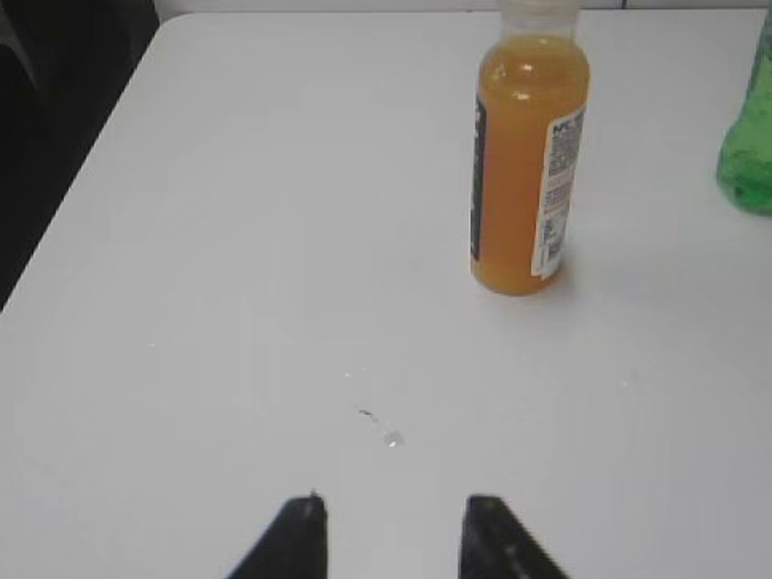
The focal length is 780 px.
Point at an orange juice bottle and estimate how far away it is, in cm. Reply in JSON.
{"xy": [533, 75], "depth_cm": 34.3}
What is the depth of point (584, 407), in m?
0.401
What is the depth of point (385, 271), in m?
0.472
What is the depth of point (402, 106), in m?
0.574
